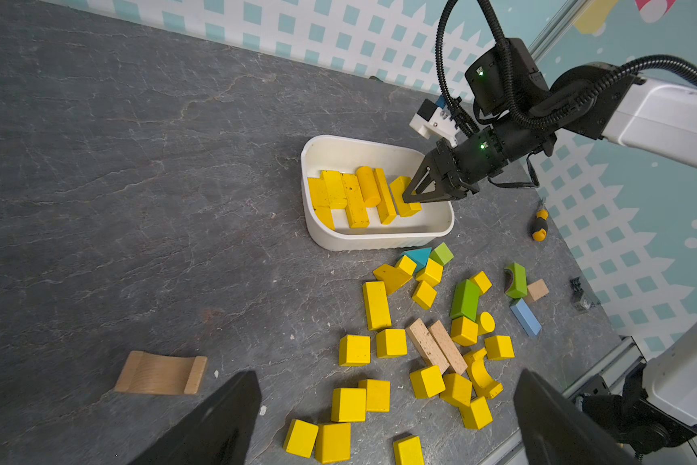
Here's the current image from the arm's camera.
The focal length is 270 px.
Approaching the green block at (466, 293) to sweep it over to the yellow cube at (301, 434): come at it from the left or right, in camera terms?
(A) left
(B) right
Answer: (B)
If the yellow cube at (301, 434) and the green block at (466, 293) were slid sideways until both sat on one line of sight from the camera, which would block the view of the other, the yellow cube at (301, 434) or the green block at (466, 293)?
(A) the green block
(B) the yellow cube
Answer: (B)
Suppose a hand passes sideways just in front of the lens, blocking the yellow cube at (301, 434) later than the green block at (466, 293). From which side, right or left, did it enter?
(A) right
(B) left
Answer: (A)
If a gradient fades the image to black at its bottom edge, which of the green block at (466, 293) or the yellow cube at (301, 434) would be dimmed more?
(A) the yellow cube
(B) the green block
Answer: (A)
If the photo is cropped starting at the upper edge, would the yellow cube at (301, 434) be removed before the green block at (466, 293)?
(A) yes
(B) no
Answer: (B)
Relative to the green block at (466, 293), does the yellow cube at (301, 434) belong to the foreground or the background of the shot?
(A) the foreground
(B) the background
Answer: (A)
